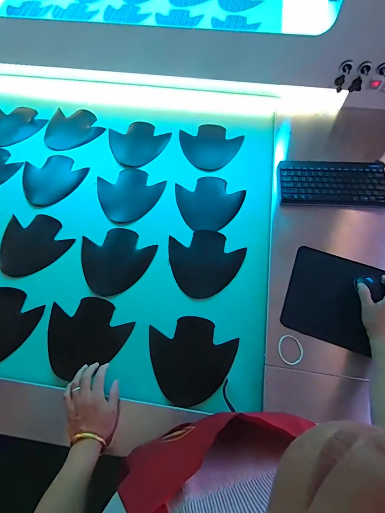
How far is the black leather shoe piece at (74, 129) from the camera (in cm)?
94.4
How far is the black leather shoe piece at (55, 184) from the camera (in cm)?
85.8
